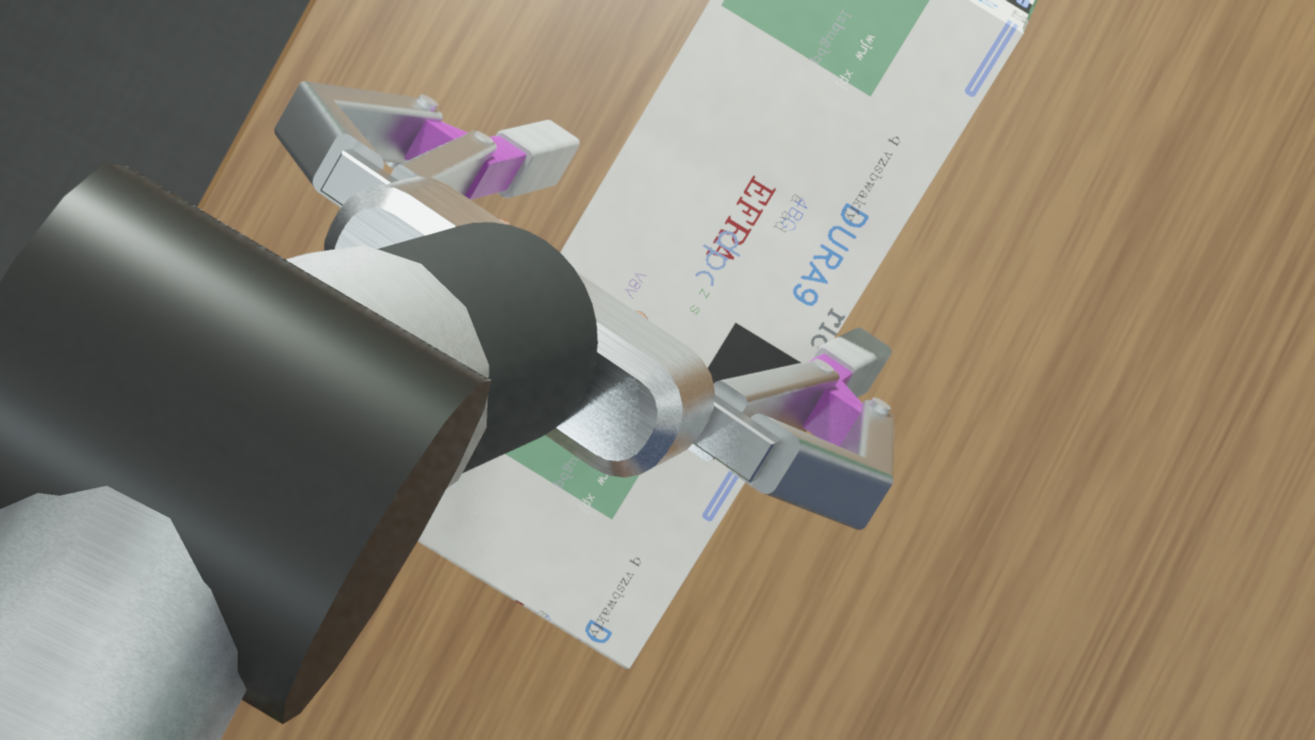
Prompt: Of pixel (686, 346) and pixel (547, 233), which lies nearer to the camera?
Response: pixel (686, 346)

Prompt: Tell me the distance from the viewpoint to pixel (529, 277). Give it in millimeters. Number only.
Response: 758

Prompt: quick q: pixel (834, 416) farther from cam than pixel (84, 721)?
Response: yes

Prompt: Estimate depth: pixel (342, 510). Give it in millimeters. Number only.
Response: 622

